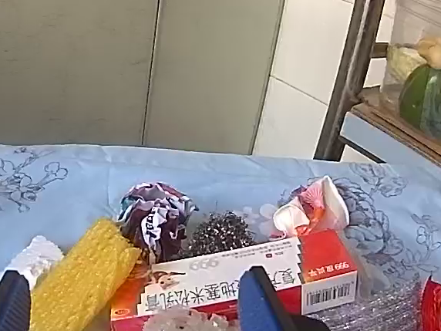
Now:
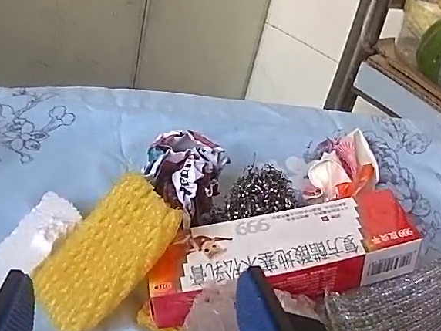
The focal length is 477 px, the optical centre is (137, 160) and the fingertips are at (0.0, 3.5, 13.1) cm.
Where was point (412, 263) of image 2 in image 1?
[351, 294]
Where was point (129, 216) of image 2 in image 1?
[98, 254]
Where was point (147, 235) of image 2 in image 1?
[107, 268]
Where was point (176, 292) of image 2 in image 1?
[133, 317]
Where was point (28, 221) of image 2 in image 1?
[19, 259]
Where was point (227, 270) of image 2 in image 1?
[177, 299]
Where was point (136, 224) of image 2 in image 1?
[101, 260]
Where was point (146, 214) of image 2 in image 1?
[110, 252]
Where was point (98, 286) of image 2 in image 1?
[68, 311]
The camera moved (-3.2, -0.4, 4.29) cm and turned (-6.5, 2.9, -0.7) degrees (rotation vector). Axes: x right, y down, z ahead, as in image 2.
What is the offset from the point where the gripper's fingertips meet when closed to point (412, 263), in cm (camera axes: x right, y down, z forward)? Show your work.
Same point in image 1: (351, 294)
Lens distortion: too large to triangulate
Estimated depth ≈ 20.6 cm
Right of the camera ≈ 13.7 cm
Down from the camera ≈ 5.1 cm
From the fingertips = (right, down, depth) - fingertips = (13.7, 5.1, 20.6) - (0.0, 3.5, 13.1) = (13.7, 1.6, 7.5) cm
Is that point where the fingertips would close? no
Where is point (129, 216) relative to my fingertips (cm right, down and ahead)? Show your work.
Same point in image 1: (98, 254)
Lens distortion: small
Corrected for the turn = (98, 254) rotated by (6.5, -2.9, 0.7) degrees = (74, 199)
Shift in x = 74 - 129 = -55 px
Pixels from centre = 74 - 137 = -63 px
Depth = (focal length · move right - pixels from centre · move ahead) / shift = (477 · (-3.2) - (-63) · 4.29) / (-55) = (-1526.4 - (-270.27)) / (-55) = -1256.13 / (-55) = 22.8 cm
Right of the camera = (x - centre x) · depth / focal length = (129 - 137) · 22.8 / 477 = -0.4 cm
Down from the camera = (y - centre y) · depth / focal length = (216 - 160) · 22.8 / 477 = 2.7 cm
From the fingertips = (right, down, depth) - fingertips = (-0.4, 2.7, 22.8) - (0.0, 3.5, 13.1) = (-0.4, -0.8, 9.7) cm
Is that point where the fingertips would close? no
